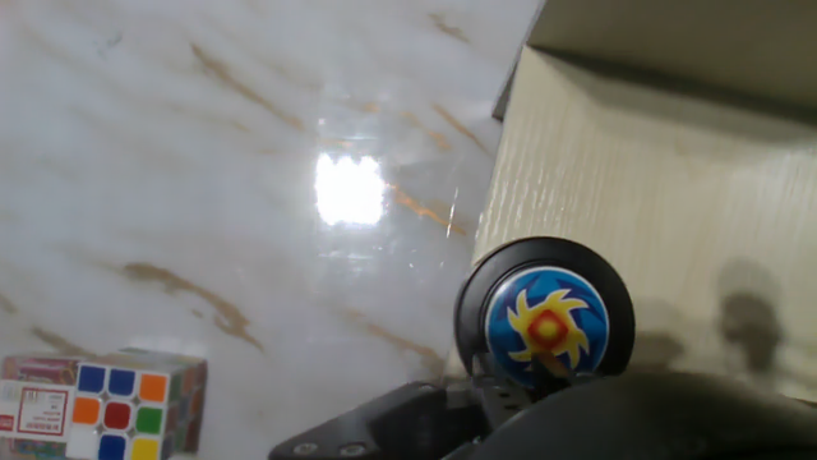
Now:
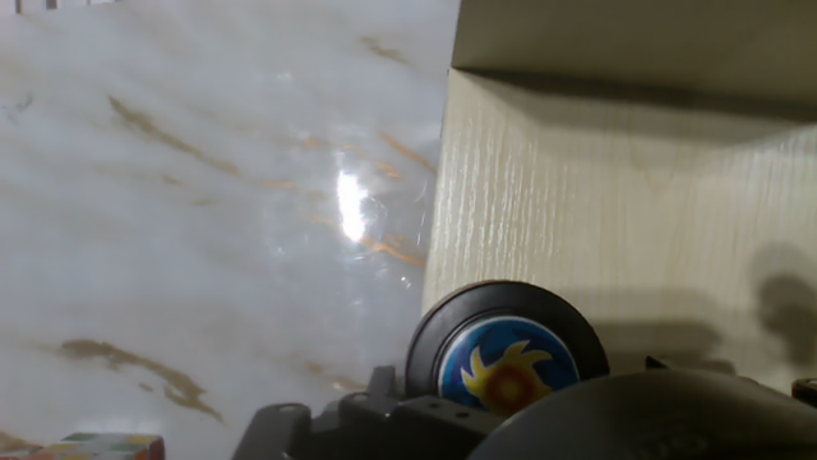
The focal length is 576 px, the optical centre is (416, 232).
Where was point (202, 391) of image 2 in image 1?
[247, 322]
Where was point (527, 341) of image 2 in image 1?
[568, 290]
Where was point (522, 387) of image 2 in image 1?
[558, 328]
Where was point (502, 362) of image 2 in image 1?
[544, 305]
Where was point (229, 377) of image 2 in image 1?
[273, 312]
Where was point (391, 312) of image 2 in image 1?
[427, 271]
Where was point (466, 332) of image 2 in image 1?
[515, 277]
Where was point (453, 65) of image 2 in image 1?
[529, 43]
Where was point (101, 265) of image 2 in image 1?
[168, 197]
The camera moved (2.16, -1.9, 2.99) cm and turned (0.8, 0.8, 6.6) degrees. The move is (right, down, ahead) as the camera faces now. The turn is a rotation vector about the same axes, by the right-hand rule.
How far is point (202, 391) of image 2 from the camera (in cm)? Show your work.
In image 1: (247, 322)
Lens distortion: small
Without the rotation = (247, 322) rotated by (-0.8, -0.8, -6.6) degrees = (250, 350)
Parallax in x = 250 − 202 = 48 px
Pixels from centre = 250 − 416 = -166 px
Depth = (focal length × move right − pixels from centre × move ahead) / parallax = (576 × 2.16 − (-166) × 2.99) / 48 = (1244.16 − (-496.34)) / 48 = 1740.5 / 48 = 36.3 cm
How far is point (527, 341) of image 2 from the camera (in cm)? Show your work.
In image 1: (568, 290)
Lens distortion: small
Without the rotation = (568, 290) rotated by (-0.8, -0.8, -6.6) degrees = (566, 281)
Parallax in y = 281 − 341 = -60 px
Pixels from centre = 281 − 232 = 49 px
Depth = (focal length × move down − pixels from centre × move ahead) / parallax = (576 × (-1.9) − 49 × 2.99) / (-60) = (-1094.4 − 146.51) / (-60) = -1240.91 / (-60) = 20.7 cm
